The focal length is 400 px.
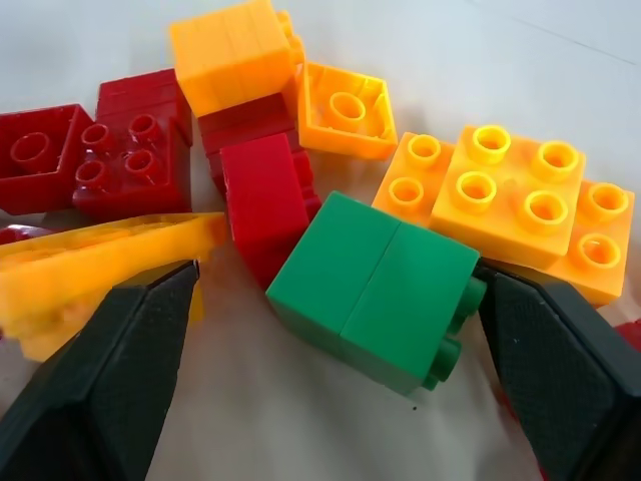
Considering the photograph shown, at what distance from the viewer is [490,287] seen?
8.3 centimetres

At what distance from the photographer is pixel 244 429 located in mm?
94

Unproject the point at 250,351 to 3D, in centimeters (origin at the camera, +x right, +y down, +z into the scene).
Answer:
(-1.7, 2.9, 10.4)

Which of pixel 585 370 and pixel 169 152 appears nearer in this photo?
pixel 585 370

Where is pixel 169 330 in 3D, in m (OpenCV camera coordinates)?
(-0.029, 0.018, 0.077)

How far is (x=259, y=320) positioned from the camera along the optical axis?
0.355ft

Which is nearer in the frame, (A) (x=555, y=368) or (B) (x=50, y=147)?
(A) (x=555, y=368)

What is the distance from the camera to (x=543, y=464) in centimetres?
6.8

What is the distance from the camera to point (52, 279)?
0.083 meters

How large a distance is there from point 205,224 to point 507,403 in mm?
84

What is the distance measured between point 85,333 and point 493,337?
76mm

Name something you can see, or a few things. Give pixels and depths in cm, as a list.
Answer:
- green block (376, 289): 8.4 cm

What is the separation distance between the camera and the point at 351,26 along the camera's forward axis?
0.164 m

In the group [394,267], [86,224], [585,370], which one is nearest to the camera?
[585,370]

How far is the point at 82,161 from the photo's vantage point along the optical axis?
0.116 m

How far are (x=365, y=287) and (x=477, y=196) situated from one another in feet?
0.132

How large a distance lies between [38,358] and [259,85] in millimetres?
92

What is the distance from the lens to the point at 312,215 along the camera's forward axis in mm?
102
